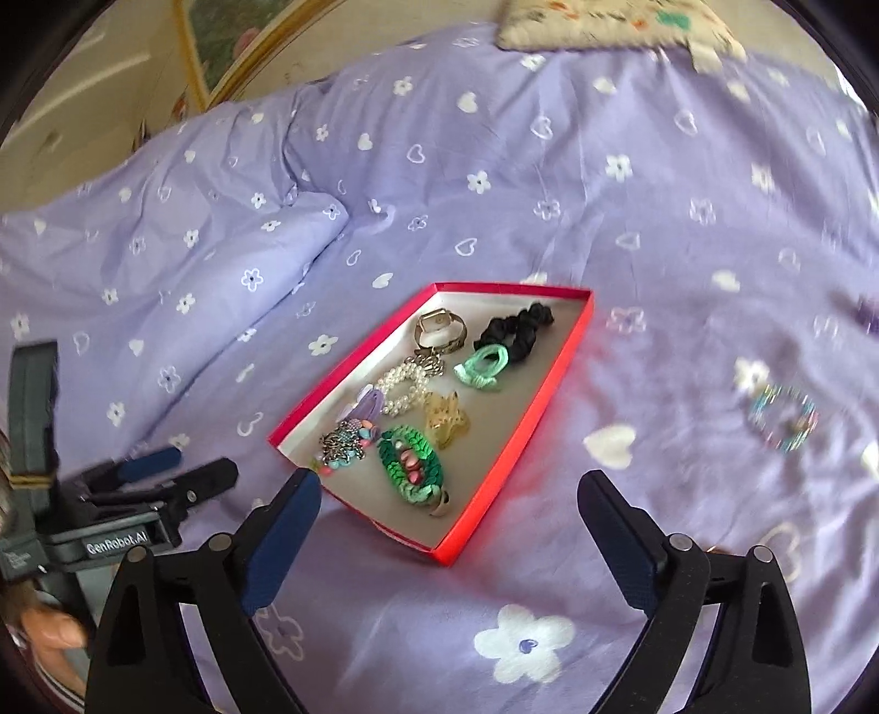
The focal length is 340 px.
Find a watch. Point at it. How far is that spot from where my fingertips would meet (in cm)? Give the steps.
Where the fingertips would meet: at (448, 471), depth ≈ 12.9 cm
Watch: at (439, 329), depth ≈ 39.3 cm
Forward = object depth - fingertip depth = 39.3 - 12.9 = 26.4 cm
Right of the fingertips ≈ -0.8 cm
Down from the fingertips ≈ -9.3 cm
Straight-line distance = sqrt(forward^2 + right^2 + down^2) = sqrt(26.4^2 + (-0.8)^2 + (-9.3)^2) = 28.0 cm
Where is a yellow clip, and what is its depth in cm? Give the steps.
Location: (446, 423)
Edges: (445, 395), (446, 446)
Apparent span = sqrt((446 - 445)^2 + (446 - 395)^2) = 51 px
Actual span ≈ 4.0 cm
Depth = focal length * actual span / apparent span = 340 * 4.0 / 51 = 26.7 cm
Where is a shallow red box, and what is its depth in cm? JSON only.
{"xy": [527, 417], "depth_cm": 22.1}
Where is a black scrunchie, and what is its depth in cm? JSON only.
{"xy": [519, 324], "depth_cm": 31.1}
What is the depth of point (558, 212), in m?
0.452
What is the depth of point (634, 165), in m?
0.374
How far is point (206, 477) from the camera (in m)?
0.144
